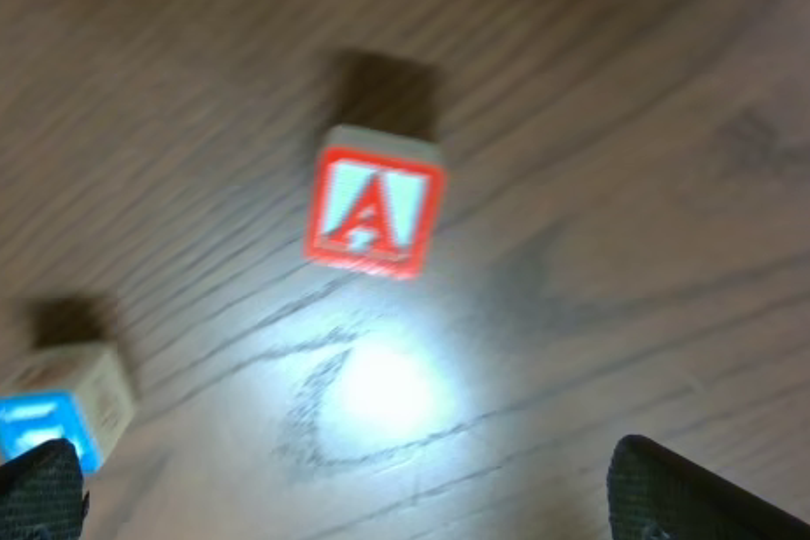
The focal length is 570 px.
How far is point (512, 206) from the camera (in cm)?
16.4
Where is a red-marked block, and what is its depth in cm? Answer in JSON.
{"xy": [379, 179], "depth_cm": 13.6}
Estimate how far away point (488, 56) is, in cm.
14.8
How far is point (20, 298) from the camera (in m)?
0.187
